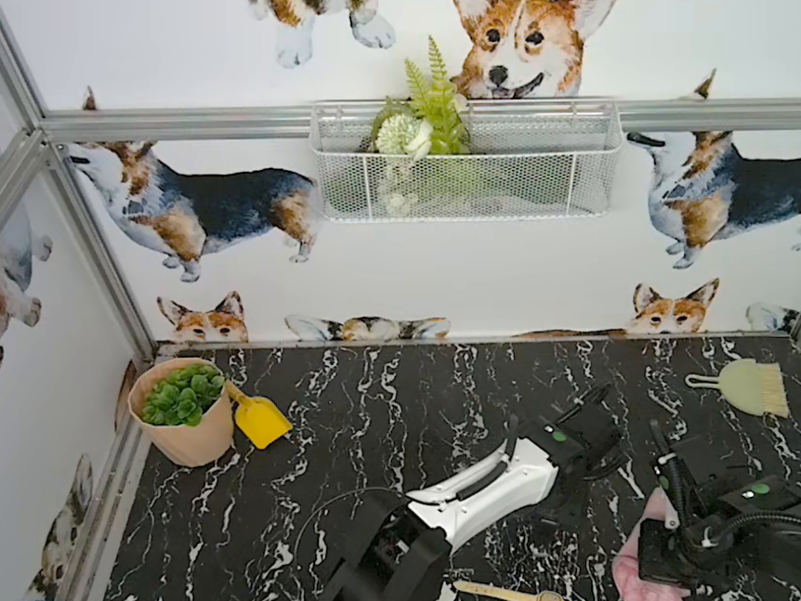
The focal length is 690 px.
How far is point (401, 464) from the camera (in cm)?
107.3
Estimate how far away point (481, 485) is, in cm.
66.7
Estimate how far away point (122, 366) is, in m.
1.228
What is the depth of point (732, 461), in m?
1.084
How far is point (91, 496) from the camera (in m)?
1.092
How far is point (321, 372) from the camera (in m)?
1.206
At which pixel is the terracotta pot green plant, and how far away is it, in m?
(186, 405), 0.967 m
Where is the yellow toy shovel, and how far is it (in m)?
(258, 417), 1.120 m
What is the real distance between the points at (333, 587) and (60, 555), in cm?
58.5
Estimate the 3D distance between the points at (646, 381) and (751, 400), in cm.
17.1
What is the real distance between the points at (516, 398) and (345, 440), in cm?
29.2
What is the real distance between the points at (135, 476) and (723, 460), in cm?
92.3
